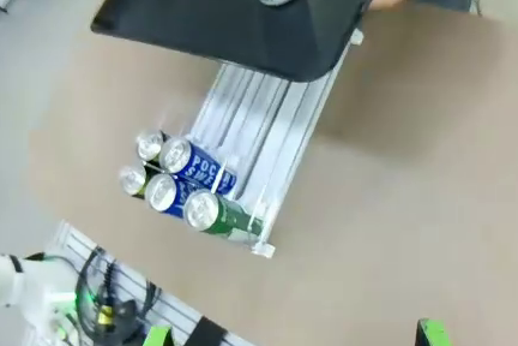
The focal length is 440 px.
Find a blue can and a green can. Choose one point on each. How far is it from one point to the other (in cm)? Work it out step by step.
Blue can: pixel (167, 191), depth ≈ 55.7 cm
Green can: pixel (212, 214), depth ≈ 52.6 cm
Gap across the image ≈ 7.4 cm
Depth gap = 55.7 - 52.6 = 3.1 cm
Total distance = sqrt(gap across the image^2 + depth gap^2) = sqrt(7.4^2 + 3.1^2) = 8.0 cm
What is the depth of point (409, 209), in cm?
58.4
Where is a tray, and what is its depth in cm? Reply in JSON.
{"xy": [191, 5], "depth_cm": 51.3}
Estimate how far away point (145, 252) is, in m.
0.725
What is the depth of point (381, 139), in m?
0.620
